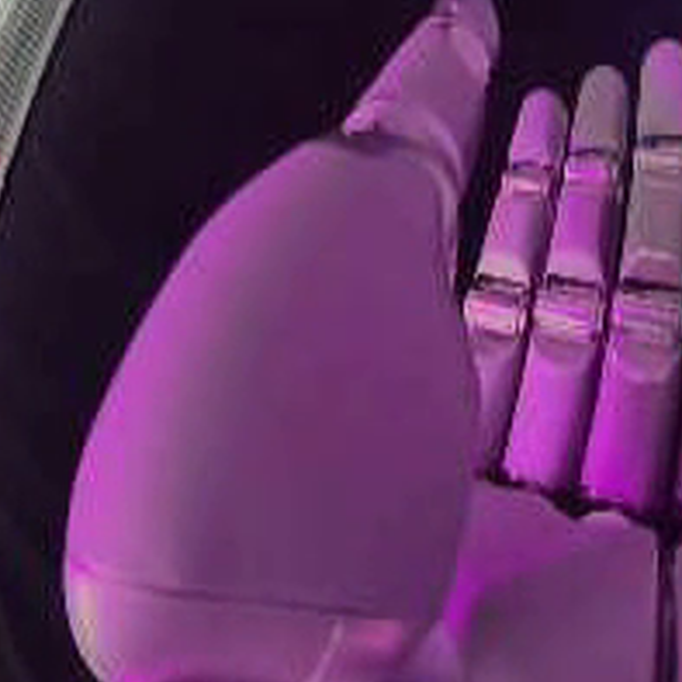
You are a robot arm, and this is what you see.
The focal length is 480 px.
How far off is the surface at 514,91 from the surface at 74,119 (inches)? Round it. Don't use digits. forty-one inches
Is the surface at 386,25 at a shallower depth than the surface at 25,482? (yes/no) yes
Has the surface at 53,489 got more than 80 inches of space between it and the camera? (yes/no) no
depth of the surface at 174,32
(Unit: inches) Round it. Don't use digits. thirty-six inches
Is the distance from the camera to the surface at 74,119 smaller than the distance from the camera to the surface at 514,91? (yes/no) no
